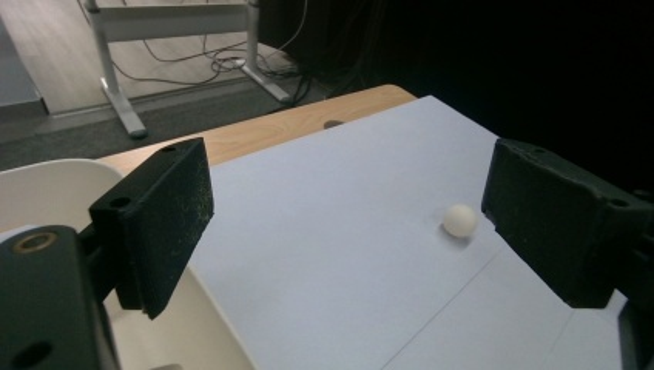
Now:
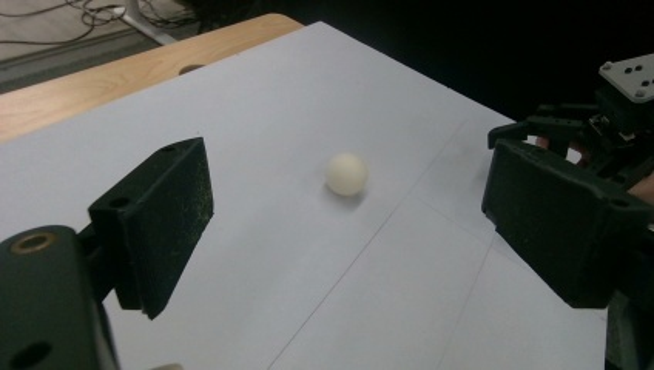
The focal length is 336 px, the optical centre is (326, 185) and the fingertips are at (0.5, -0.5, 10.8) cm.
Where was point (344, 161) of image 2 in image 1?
[459, 210]
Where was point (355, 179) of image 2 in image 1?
[468, 224]
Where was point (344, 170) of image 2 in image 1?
[459, 217]
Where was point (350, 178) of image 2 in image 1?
[464, 223]
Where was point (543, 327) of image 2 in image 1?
out of view
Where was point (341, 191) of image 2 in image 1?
[455, 233]
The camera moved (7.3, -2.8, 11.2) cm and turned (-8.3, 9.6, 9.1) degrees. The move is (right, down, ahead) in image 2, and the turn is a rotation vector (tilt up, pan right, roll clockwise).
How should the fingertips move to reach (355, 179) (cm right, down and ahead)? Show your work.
Same point in image 1: (468, 224)
Lens distortion: small
Corrected for the turn = (468, 224) rotated by (8.3, -9.6, -9.1) degrees = (406, 157)
Parallax in x = 406 - 355 = 51 px
Pixels from centre = 406 - 326 = 80 px
Depth = (focal length · move right - pixels from centre · move ahead) / parallax = (336 · 7.3 - 80 · 11.2) / 51 = (2452.8 - 896) / 51 = 1556.8 / 51 = 30.5 cm
Right of the camera = (x - centre x) · depth / focal length = (355 - 326) · 30.5 / 336 = 2.6 cm
Down from the camera = (y - centre y) · depth / focal length = (179 - 185) · 30.5 / 336 = -0.5 cm
From the fingertips = (right, down, depth) - fingertips = (2.6, -0.5, 30.5) - (0.5, -0.5, 10.8) = (2.1, 0.0, 19.7) cm
Would closing now pinch that exact spot? no
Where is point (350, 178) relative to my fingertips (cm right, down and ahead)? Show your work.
Same point in image 1: (464, 223)
Lens distortion: small
Corrected for the turn = (464, 223) rotated by (8.3, -9.6, -9.1) degrees = (402, 157)
Parallax in x = 402 - 350 = 52 px
Pixels from centre = 402 - 326 = 76 px
Depth = (focal length · move right - pixels from centre · move ahead) / parallax = (336 · 7.3 - 76 · 11.2) / 52 = (2452.8 - 851.2) / 52 = 1601.6 / 52 = 30.8 cm
Right of the camera = (x - centre x) · depth / focal length = (350 - 326) · 30.8 / 336 = 2.2 cm
Down from the camera = (y - centre y) · depth / focal length = (178 - 185) · 30.8 / 336 = -0.6 cm
From the fingertips = (right, down, depth) - fingertips = (2.2, -0.6, 30.8) - (0.5, -0.5, 10.8) = (1.7, -0.1, 20.0) cm
Would closing now pinch that exact spot? no
